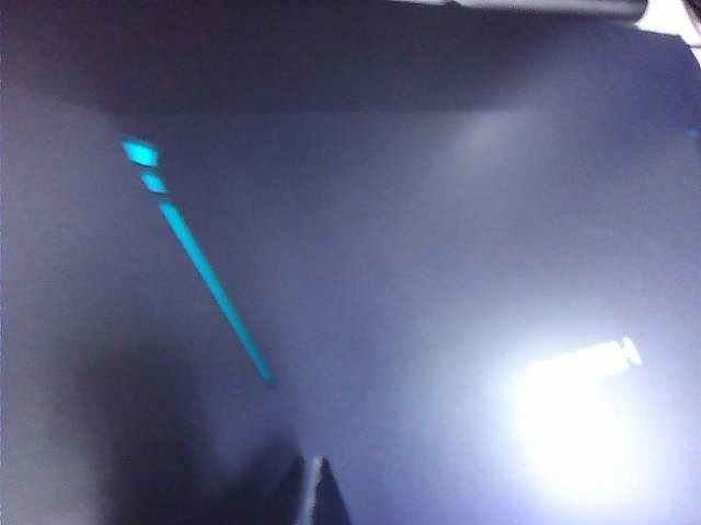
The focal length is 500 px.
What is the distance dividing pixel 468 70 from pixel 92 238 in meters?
0.160

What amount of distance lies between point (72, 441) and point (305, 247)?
7.7cm

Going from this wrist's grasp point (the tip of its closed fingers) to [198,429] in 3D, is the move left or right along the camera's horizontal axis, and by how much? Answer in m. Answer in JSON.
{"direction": "left", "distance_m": 0.031}

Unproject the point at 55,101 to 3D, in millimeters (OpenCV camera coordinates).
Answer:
(-87, -46, 142)

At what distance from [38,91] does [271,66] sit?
0.234 feet

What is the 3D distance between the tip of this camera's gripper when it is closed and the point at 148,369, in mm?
55

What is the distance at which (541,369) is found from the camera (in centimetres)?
16.7

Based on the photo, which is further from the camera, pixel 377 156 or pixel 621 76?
pixel 621 76

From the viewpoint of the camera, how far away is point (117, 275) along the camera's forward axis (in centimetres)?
13.1

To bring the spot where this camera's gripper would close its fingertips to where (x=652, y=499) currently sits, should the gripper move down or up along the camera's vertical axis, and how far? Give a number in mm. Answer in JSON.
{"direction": "down", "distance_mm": 39}

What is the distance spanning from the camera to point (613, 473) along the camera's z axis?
16.2 cm

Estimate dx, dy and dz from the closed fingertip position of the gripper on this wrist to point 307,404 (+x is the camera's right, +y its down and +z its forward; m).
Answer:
(-0.005, 0.000, 0.041)

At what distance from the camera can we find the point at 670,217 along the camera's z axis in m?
0.224

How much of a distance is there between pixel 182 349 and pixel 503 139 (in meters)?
0.147

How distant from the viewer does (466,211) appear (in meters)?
0.181

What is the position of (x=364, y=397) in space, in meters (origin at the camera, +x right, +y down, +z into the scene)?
(0.001, 0.038, 0.142)

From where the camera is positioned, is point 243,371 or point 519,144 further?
point 519,144

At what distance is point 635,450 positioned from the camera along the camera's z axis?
168 millimetres

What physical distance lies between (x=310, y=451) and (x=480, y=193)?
0.111 metres

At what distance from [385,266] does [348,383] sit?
0.040m

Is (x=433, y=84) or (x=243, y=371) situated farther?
(x=433, y=84)

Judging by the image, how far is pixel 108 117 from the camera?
5.75 inches

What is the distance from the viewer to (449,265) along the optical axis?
0.556 ft

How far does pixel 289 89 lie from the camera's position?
0.174m

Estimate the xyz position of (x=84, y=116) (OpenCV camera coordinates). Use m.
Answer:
(-0.079, -0.042, 0.143)
